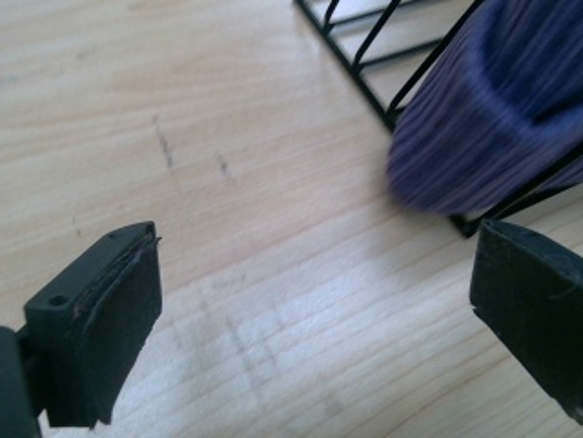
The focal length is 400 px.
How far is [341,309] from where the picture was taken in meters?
0.143

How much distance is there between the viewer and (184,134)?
17.3cm

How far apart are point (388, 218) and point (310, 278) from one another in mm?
42

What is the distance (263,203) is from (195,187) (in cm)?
2.9

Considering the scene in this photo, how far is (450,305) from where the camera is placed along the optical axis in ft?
0.480

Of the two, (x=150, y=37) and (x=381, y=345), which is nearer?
(x=381, y=345)

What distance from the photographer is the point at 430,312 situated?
0.145m

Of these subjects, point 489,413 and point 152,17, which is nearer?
point 489,413

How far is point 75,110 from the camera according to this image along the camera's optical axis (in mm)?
175

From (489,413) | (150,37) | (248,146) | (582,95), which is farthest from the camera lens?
(150,37)

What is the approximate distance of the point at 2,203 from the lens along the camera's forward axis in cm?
15.3

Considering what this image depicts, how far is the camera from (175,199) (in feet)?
0.521

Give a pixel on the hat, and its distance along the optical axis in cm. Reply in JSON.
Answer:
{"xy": [527, 110], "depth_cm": 11.4}

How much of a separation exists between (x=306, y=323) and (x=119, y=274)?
8.0 centimetres

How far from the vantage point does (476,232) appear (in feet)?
0.527

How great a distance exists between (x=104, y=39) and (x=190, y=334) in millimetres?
158

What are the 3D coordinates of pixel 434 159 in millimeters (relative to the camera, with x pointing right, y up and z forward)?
(47, 20, 132)

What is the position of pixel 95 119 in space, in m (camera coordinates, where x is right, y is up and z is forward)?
(-0.089, 0.045, 0.174)
